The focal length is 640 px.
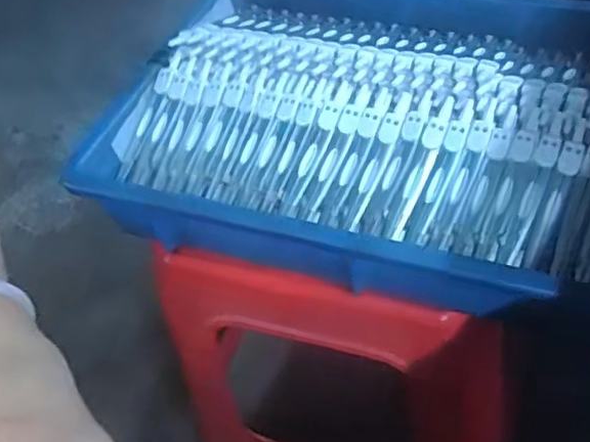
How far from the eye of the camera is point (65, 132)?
1.231m

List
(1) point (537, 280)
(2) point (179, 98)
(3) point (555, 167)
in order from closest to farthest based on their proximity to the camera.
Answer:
(1) point (537, 280) → (3) point (555, 167) → (2) point (179, 98)

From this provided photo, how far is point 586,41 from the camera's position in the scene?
52.3 centimetres

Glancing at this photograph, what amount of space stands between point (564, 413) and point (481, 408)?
8.9 centimetres

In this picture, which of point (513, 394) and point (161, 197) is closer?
point (161, 197)

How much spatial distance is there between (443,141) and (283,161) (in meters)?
0.117

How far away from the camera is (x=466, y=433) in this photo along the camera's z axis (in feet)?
2.397

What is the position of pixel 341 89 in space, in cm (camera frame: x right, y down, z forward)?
(3.6, -10.0, 48.3)

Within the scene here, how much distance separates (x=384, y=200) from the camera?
0.443 meters

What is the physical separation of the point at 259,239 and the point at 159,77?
0.176 m

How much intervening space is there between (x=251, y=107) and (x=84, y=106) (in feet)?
2.815

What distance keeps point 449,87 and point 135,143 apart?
24.5 cm

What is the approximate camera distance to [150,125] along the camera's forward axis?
0.513 meters

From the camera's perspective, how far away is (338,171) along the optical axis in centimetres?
46.0

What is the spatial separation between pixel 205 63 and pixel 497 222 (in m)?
0.267

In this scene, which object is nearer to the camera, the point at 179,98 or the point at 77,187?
the point at 77,187

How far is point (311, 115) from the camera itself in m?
0.481

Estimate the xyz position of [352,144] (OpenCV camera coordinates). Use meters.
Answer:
(0.043, -0.056, 0.464)

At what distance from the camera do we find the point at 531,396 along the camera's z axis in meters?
0.702

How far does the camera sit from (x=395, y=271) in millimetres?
406

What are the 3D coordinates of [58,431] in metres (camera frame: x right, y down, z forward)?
(-0.081, 0.073, 0.237)

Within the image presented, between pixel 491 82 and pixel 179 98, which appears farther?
pixel 179 98

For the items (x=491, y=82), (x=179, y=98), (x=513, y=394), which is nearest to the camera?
(x=491, y=82)
